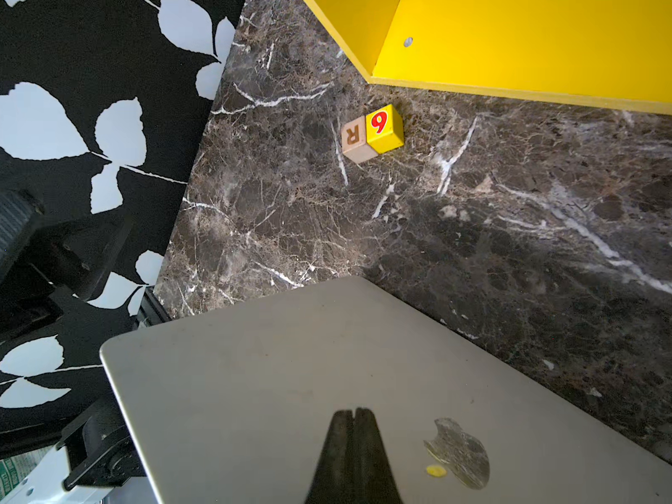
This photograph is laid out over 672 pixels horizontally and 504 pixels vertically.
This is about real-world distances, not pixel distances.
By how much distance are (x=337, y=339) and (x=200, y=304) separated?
1.223 feet

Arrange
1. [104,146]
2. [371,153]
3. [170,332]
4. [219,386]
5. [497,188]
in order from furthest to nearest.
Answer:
1. [104,146]
2. [371,153]
3. [497,188]
4. [170,332]
5. [219,386]

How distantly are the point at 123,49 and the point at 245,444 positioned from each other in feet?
1.915

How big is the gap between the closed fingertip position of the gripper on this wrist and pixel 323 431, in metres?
0.033

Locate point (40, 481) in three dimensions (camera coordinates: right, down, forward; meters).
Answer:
(-0.302, 0.219, 0.298)

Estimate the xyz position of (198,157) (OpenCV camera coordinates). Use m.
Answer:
(-0.258, -0.165, 0.550)

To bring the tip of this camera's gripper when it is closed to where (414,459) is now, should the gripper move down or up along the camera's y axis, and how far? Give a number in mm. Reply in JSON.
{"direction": "down", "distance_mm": 29}

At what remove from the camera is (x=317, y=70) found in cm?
38.8

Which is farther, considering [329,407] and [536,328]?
[536,328]

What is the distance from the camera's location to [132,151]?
1.684 feet

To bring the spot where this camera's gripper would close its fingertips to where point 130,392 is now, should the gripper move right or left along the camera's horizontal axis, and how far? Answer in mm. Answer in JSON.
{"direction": "left", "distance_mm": 89}

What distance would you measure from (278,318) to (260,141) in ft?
1.072

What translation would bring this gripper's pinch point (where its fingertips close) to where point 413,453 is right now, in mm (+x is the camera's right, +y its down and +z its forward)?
(28, 29, 25)

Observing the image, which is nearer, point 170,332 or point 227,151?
point 170,332

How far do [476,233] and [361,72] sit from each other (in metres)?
0.210

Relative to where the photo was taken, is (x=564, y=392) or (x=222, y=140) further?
(x=222, y=140)

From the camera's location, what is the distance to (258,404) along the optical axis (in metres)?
0.127

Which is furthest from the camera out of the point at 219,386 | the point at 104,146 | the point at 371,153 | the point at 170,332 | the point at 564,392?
the point at 104,146

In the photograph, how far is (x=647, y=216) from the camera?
0.179 metres

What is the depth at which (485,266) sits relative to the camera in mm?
234

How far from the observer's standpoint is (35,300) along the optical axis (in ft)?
0.747

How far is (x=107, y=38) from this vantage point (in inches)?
17.53

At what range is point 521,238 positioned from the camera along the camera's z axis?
0.221 metres

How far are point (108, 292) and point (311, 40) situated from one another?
563 millimetres

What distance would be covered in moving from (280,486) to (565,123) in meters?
0.286

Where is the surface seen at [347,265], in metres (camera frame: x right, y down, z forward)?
(0.014, 0.015, 0.317)

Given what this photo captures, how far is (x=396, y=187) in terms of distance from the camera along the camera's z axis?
29.4 centimetres
